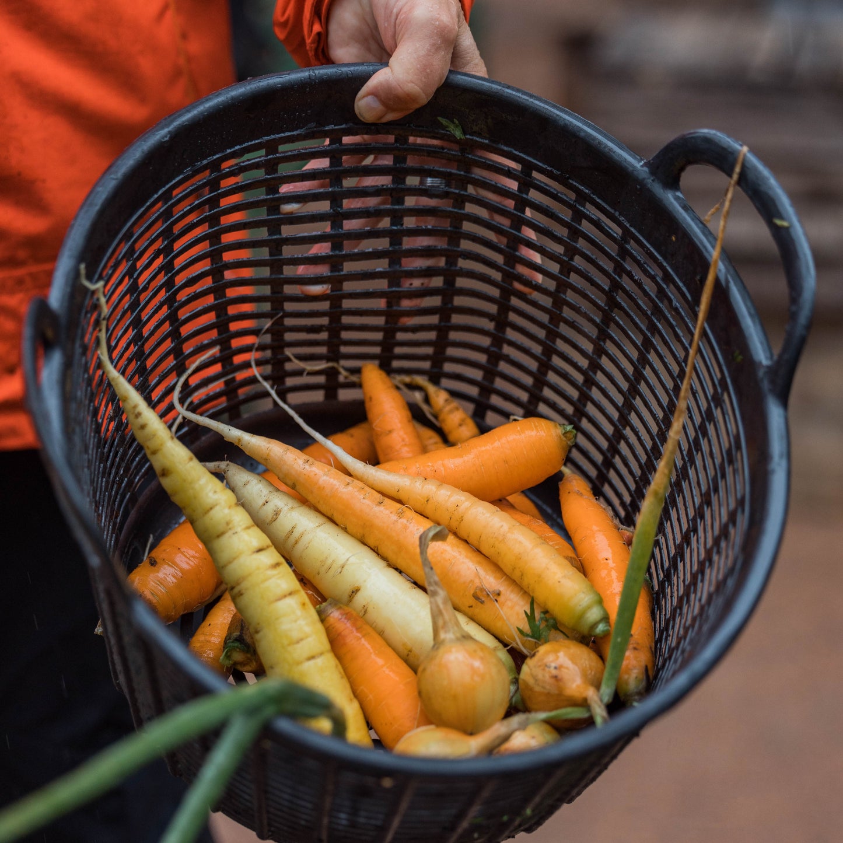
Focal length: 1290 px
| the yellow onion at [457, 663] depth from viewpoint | 60.2 cm |
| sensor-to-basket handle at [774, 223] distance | 59.7 cm |
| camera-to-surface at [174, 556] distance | 71.9 cm |
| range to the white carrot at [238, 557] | 65.1 cm |
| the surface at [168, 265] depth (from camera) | 71.1 cm |
